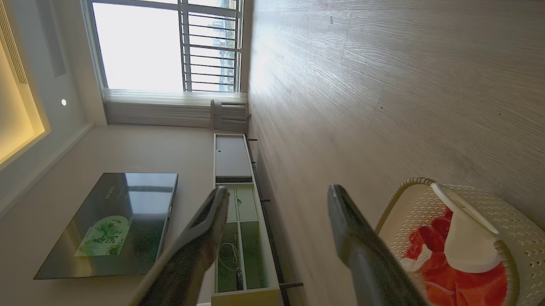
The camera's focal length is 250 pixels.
Q: I'm wondering how far the long low cabinet at [238, 213] is from the dark flat television at [110, 223]. (Unit: centimeters) Round it. Digits only.
A: 109
Q: Please determine how far apart the point at [299, 254] and the point at [146, 253] are. (Unit: centimeters) Round it. Digits only.
A: 109
Q: What is the distance between the point at [233, 36] and the point at [334, 166], measured point to point, in centimeters? Round it. Digits only.
A: 340
